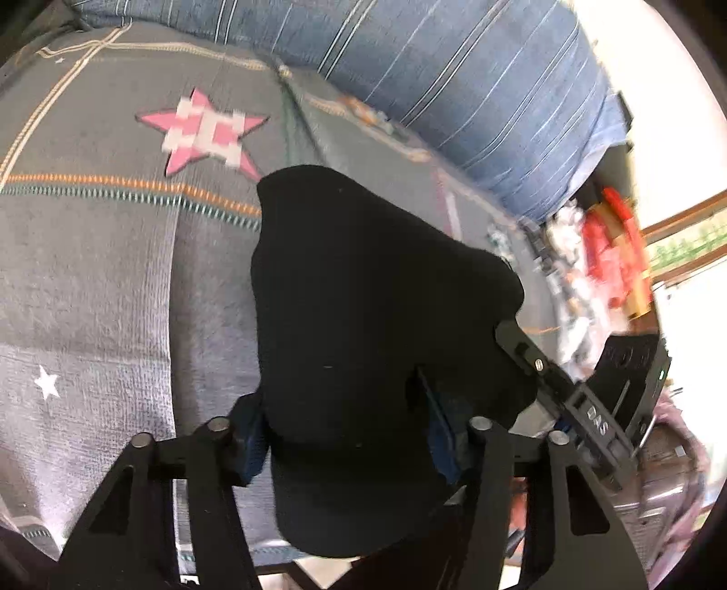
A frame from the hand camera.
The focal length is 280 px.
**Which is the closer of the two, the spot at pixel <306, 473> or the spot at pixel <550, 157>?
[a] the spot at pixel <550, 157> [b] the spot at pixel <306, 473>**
b

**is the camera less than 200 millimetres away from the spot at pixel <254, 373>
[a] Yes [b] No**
a

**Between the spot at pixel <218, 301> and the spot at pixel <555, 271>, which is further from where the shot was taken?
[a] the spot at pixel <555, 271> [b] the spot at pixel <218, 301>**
a

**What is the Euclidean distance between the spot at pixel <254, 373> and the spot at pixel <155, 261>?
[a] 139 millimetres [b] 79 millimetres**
b

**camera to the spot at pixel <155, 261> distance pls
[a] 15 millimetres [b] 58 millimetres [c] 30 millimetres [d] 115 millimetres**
d

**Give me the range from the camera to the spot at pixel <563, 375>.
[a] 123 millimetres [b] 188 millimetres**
a

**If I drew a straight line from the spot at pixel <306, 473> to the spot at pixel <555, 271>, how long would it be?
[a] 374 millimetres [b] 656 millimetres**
b

